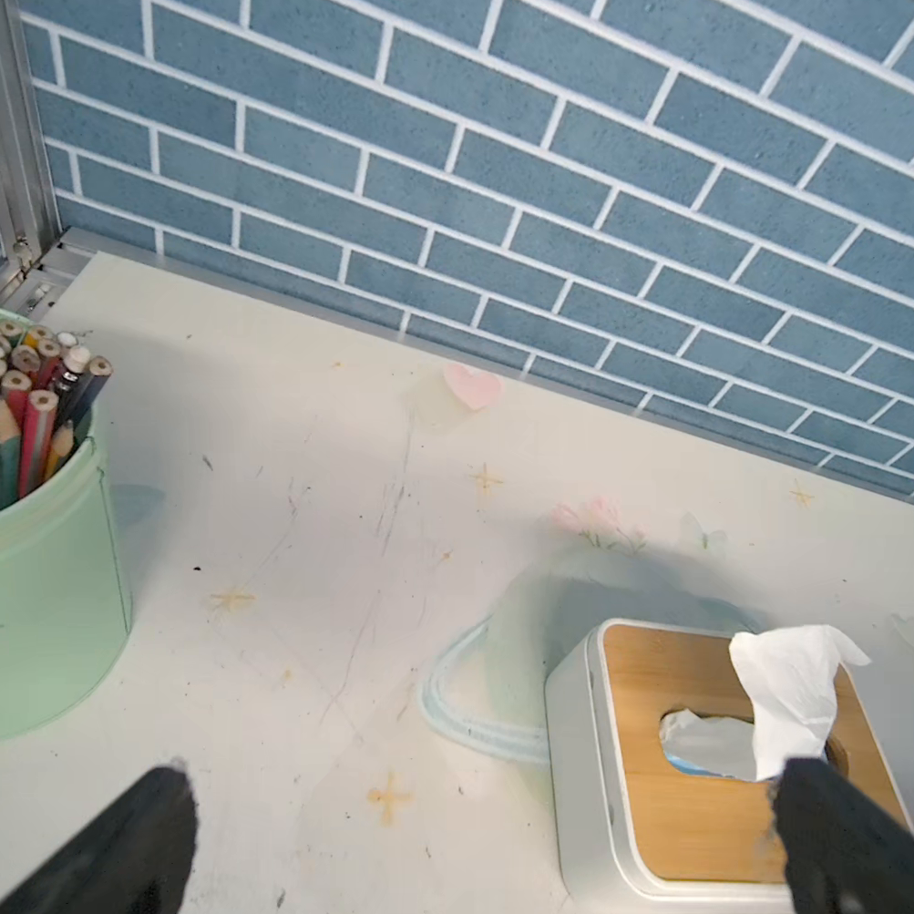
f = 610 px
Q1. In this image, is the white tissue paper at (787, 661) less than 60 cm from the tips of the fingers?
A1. Yep.

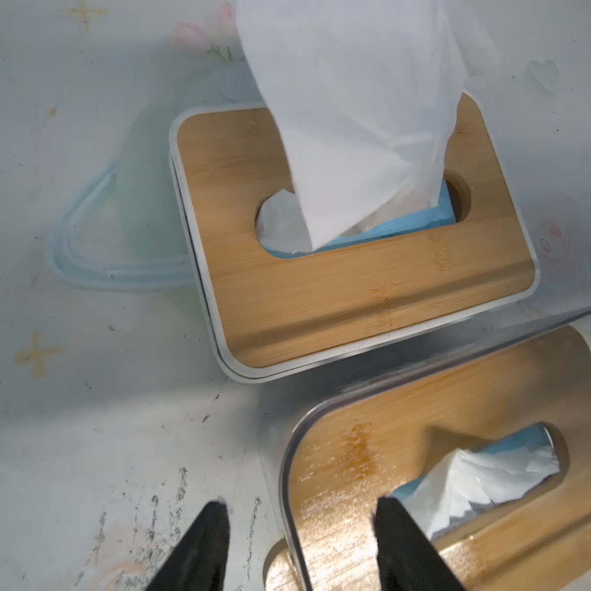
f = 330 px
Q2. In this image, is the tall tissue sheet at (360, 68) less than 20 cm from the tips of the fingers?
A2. Yep.

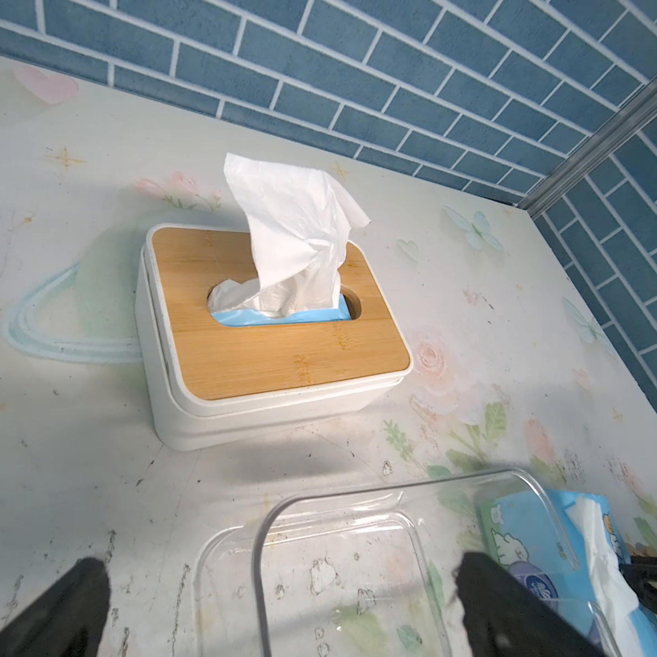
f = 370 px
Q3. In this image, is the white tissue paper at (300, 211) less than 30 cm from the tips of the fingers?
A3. Yep.

